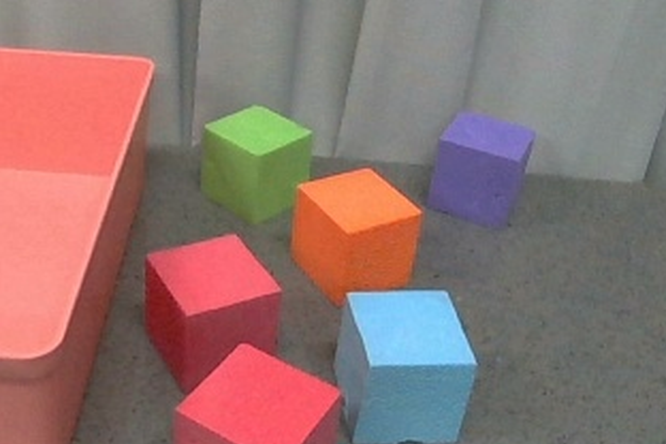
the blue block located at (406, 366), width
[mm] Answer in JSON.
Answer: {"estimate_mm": 79}
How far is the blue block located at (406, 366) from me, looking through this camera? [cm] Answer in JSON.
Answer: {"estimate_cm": 43.2}
